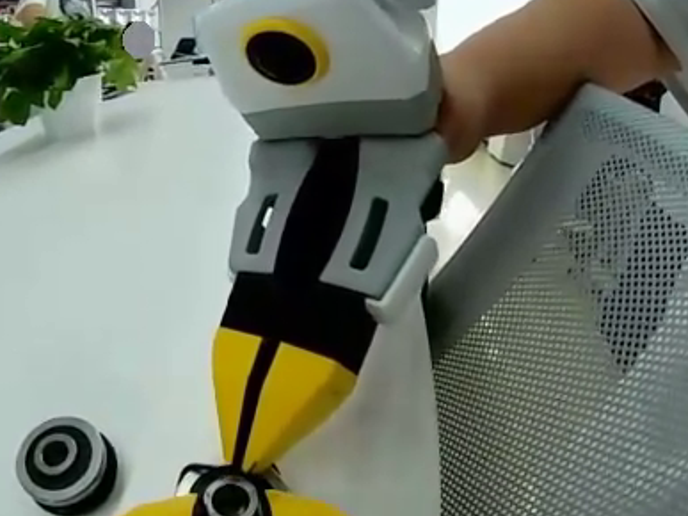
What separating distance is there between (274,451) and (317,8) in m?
0.134

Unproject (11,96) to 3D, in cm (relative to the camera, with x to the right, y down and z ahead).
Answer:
(-58.4, -35.4, 46.1)

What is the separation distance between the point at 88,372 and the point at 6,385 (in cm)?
5.4

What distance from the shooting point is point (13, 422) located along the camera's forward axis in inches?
4.65

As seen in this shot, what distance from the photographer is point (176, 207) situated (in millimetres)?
323

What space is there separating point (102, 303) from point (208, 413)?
0.115 m

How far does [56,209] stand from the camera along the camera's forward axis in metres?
0.315

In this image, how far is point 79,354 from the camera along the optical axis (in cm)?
16.4

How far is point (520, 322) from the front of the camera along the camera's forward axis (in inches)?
7.99

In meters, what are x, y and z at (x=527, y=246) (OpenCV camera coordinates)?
(0.115, -0.012, 0.216)

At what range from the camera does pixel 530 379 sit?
179 mm

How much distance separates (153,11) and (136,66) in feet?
13.060

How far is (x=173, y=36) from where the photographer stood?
12.216 feet

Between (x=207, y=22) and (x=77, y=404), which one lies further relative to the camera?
(x=77, y=404)

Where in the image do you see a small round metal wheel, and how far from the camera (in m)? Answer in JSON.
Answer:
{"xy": [230, 495], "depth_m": 0.111}

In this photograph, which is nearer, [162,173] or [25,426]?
[25,426]

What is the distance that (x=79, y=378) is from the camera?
15.2 cm

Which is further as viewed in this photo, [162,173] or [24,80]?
[24,80]
